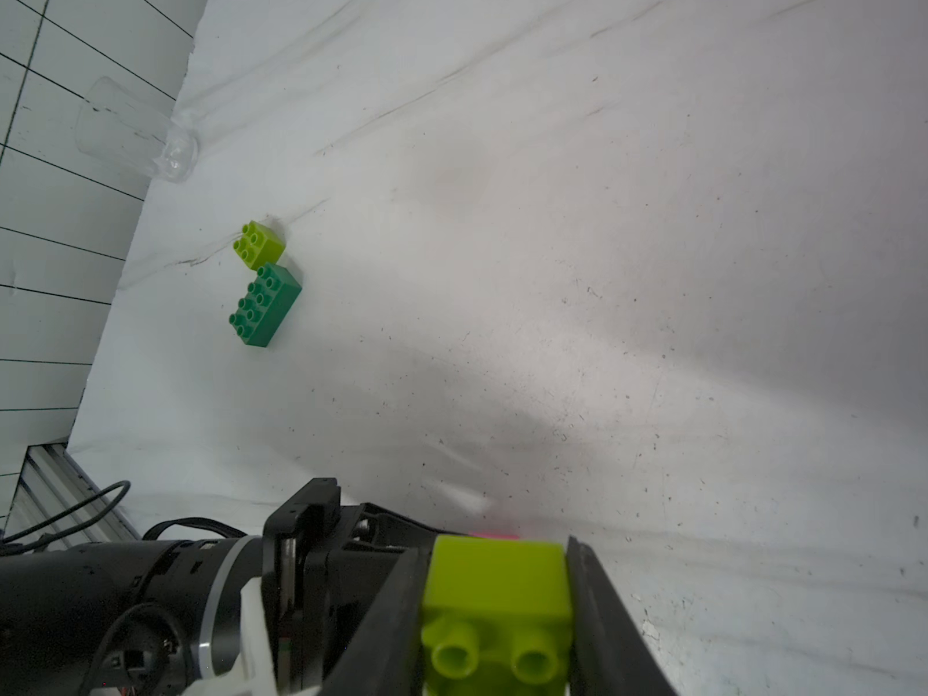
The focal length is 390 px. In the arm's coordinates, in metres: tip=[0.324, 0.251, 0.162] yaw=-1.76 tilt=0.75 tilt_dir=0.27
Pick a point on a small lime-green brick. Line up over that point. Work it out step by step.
Small lime-green brick: at (496, 605)
Where the gripper would land: (497, 570)
Gap right in the picture ≈ 0.008 m
Gap up in the picture ≈ 0.001 m
Picture right, in the arm's axes = (cos(yaw), sin(yaw)) = (cos(-1.76), sin(-1.76)) = (-0.188, -0.982)
Picture up, in the arm's axes = (-sin(yaw), cos(yaw)) = (0.982, -0.188)
Move = gap right · picture right + gap up · picture up = 0.008 · (-0.188, -0.982) + 0.001 · (0.982, -0.188) = (-0.001, -0.008) m
Target = tip + move = (0.324, 0.251) + (-0.001, -0.008) = (0.323, 0.243) m
Distance to move = √((-0.001)² + (-0.008)²) = 0.008 m
Lined up already (within 0.02 m)? 0.008 < 0.02, so yes
